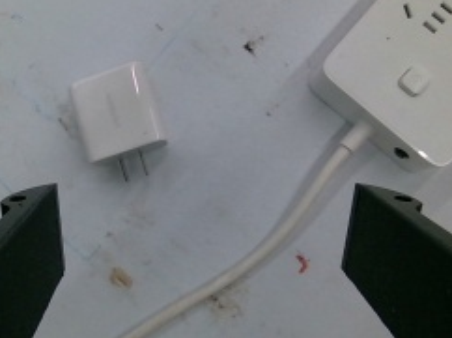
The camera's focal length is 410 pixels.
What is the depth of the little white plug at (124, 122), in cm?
23.7
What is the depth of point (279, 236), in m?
0.242
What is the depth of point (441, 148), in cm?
20.8
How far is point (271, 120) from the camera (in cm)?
24.6
